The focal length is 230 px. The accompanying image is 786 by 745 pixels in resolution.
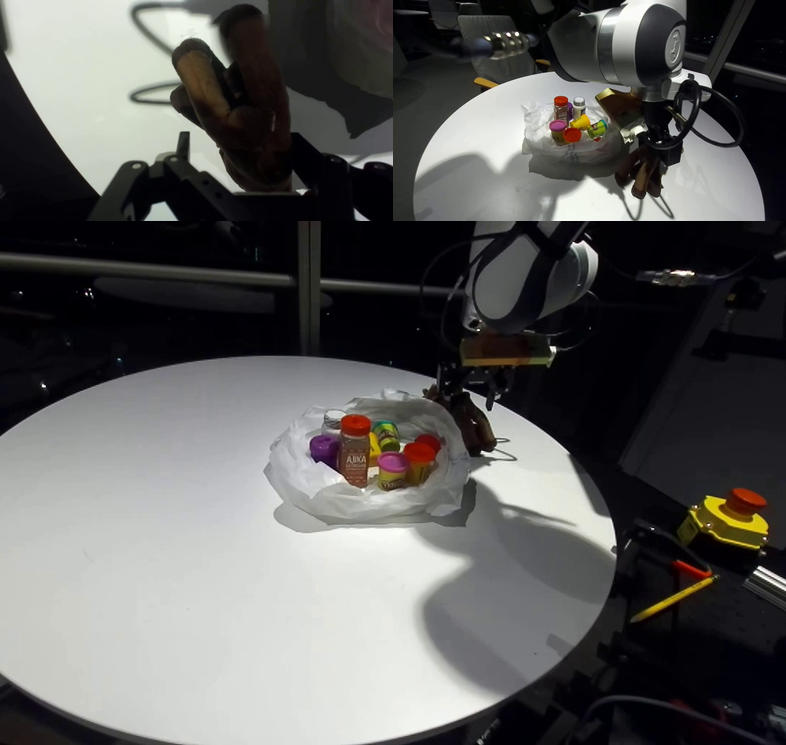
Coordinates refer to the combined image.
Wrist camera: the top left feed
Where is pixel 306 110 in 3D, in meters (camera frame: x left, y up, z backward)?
(-0.103, 0.002, -0.211)

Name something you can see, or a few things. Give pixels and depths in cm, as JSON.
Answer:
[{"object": "brown plush toy", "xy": [254, 129], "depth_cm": 14.4}]

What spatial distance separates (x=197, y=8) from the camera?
178 millimetres

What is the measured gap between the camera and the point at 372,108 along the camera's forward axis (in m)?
0.204

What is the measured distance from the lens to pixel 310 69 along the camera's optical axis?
0.192m

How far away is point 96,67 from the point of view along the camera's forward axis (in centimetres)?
21.6

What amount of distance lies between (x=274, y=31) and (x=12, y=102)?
0.924ft

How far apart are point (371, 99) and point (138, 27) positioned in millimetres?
212

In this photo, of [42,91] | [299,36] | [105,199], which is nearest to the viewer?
[105,199]

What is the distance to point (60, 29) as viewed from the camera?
0.201 m

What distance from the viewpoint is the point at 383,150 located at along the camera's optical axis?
0.227 m

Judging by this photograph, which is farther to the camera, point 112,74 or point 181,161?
point 112,74

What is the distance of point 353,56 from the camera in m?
0.156

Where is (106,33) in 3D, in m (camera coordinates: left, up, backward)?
(0.080, 0.069, -0.198)

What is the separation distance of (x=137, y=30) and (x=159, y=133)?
0.110 metres

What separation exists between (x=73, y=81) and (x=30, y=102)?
0.209 feet

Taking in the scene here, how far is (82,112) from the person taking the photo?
24.7 cm
